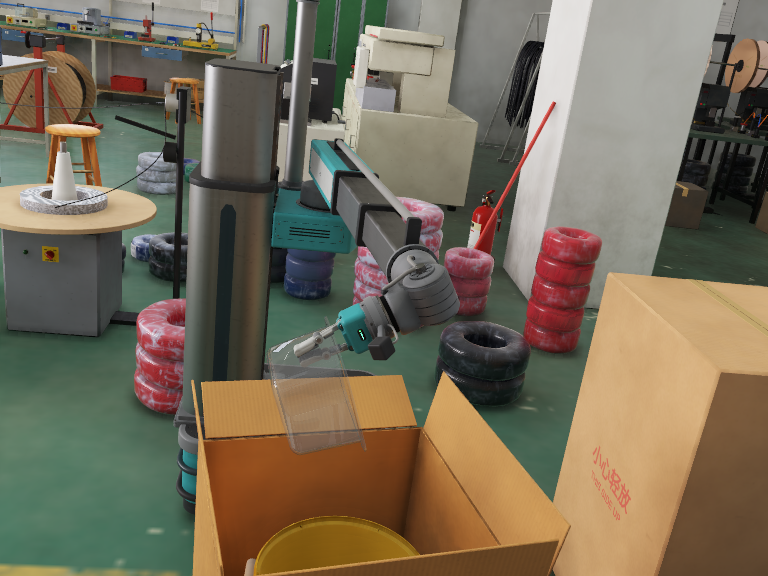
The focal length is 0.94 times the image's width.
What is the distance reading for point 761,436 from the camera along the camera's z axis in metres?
1.34

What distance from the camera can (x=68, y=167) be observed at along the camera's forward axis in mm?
2840

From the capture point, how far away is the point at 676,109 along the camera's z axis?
3650mm

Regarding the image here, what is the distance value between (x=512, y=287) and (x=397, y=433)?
2.90 metres

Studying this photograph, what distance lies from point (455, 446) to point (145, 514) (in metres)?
1.09

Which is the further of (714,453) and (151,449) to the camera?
(151,449)

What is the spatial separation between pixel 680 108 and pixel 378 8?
231.97 inches

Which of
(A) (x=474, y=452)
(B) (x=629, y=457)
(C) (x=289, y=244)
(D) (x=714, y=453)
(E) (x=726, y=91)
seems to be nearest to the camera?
(A) (x=474, y=452)

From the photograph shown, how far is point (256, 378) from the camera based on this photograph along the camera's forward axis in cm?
193.2

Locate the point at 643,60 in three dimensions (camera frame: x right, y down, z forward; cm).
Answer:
(126.5, -110.9, 355.3)

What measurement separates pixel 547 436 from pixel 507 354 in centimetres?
33.0

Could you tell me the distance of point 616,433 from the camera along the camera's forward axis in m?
1.65

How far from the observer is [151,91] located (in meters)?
9.12

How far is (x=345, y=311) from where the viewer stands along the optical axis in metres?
1.01

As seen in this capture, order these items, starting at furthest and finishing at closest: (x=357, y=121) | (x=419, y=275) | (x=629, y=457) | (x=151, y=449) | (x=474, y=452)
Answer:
(x=357, y=121) > (x=151, y=449) > (x=629, y=457) > (x=474, y=452) > (x=419, y=275)

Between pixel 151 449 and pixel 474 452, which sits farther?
pixel 151 449

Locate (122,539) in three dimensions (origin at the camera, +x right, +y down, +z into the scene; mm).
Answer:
(-670, 645, 1868)

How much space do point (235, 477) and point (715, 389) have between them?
0.87 m

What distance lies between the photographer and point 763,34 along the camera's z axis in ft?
31.86

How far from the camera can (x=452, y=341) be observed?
9.149 feet

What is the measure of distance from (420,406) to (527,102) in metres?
6.41

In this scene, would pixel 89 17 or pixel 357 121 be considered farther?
pixel 89 17

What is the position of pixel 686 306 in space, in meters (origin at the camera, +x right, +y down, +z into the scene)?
(0.661, 0.040, 1.593)
